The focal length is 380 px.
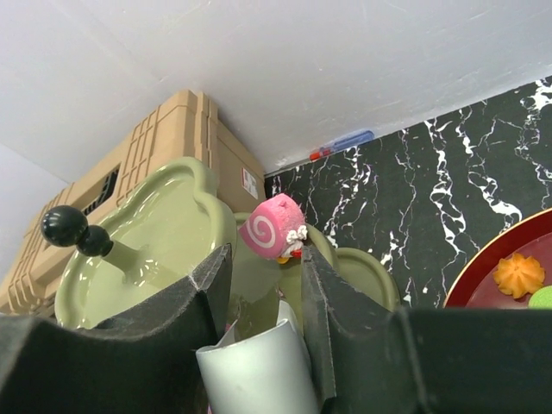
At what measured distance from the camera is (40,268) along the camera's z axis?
54.8cm

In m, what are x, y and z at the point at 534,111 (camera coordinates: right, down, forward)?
(0.306, -0.113, 0.432)

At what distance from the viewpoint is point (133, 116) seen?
69.0cm

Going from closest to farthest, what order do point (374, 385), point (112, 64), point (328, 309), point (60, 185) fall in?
point (374, 385) → point (328, 309) → point (112, 64) → point (60, 185)

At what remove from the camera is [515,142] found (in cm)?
42.6

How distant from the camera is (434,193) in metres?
0.46

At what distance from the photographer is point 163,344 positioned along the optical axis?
6.1 centimetres

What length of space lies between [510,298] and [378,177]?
24.1 centimetres

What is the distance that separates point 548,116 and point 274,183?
0.41 m

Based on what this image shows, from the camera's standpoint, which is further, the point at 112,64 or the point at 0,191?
the point at 0,191

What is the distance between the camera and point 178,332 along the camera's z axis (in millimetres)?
70

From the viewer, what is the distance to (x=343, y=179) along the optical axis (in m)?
0.57

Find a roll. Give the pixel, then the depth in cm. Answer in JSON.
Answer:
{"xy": [271, 226], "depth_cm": 31.4}

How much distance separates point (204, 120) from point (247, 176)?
0.12 meters

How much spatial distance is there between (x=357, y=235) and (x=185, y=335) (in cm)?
44.6

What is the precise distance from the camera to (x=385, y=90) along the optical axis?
53.2 centimetres

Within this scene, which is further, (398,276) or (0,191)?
(0,191)

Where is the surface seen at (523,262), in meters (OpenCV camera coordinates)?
(0.233, 0.052, 0.342)
